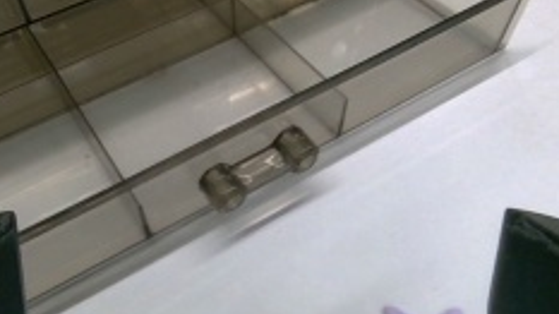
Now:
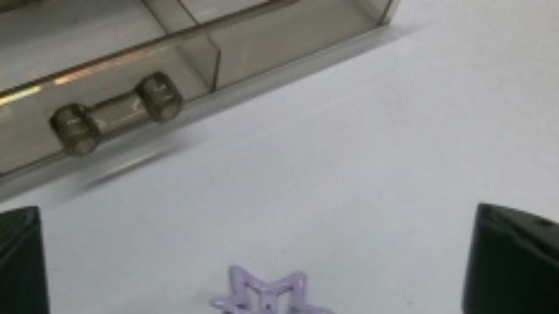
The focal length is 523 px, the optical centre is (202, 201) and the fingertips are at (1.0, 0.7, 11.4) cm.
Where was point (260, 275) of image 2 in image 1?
out of view
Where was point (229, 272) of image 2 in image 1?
[383, 312]
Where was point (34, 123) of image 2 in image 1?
[183, 183]
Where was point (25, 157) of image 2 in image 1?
[174, 214]
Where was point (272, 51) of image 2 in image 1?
[393, 92]
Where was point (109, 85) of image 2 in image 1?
[249, 143]
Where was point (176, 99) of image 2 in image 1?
[313, 150]
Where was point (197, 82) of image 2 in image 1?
[323, 129]
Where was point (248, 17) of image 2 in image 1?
[371, 66]
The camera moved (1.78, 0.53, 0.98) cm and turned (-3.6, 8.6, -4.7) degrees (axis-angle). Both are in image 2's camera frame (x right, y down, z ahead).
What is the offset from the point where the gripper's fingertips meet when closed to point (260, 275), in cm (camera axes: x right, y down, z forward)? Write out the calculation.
Match in image 1: out of view, so can't triangulate
Depth by eye ≈ 13.7 cm
Right of the camera = (x - centre x) * depth / focal length = (260 - 202) * 13.7 / 523 = 1.5 cm
Down from the camera = (y - centre y) * depth / focal length = (275 - 201) * 13.7 / 523 = 1.9 cm
From the fingertips = (right, down, depth) - fingertips = (1.5, 1.9, 13.7) - (1.0, 0.7, 11.4) = (0.5, 1.2, 2.3) cm
Would the fingertips close on that exact spot? no
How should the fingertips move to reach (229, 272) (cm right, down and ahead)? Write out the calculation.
Match in image 1: (383, 312)
Lens distortion: small
With the camera's turn undone = (383, 312) rotated by (3.6, -8.6, 4.7) degrees = (290, 285)
Shift in x = 290 - 229 = 61 px
Pixels from centre = 290 - 202 = 88 px
Depth = (focal length * move right - pixels from centre * move ahead) / shift = (523 * 1.78 - 88 * 0.98) / 61 = (930.94 - 86.24) / 61 = 844.7 / 61 = 13.8 cm
Right of the camera = (x - centre x) * depth / focal length = (229 - 202) * 13.8 / 523 = 0.7 cm
Down from the camera = (y - centre y) * depth / focal length = (272 - 201) * 13.8 / 523 = 1.9 cm
From the fingertips = (right, down, depth) - fingertips = (0.7, 1.9, 13.8) - (1.0, 0.7, 11.4) = (-0.3, 1.2, 2.4) cm
Would the fingertips close on that exact spot? no
